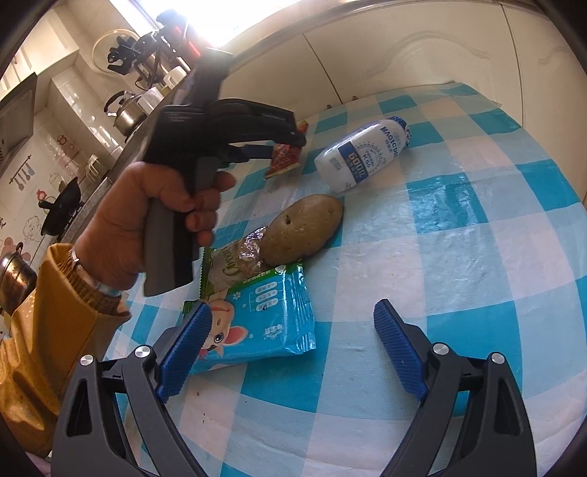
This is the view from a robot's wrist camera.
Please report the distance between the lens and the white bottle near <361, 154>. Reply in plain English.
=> Close to 17.0 cm.
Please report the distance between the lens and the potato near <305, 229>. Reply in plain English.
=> Close to 16.4 cm.
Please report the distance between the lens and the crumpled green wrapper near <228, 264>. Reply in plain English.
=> Close to 18.6 cm.
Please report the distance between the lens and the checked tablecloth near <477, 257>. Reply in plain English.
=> Close to 10.3 cm.
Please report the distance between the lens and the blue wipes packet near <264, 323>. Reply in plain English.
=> Close to 13.7 cm.
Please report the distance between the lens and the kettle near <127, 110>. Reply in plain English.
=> Close to 63.0 cm.
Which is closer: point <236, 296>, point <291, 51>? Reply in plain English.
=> Point <236, 296> is nearer the lens.
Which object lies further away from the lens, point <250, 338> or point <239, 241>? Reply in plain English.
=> point <239, 241>
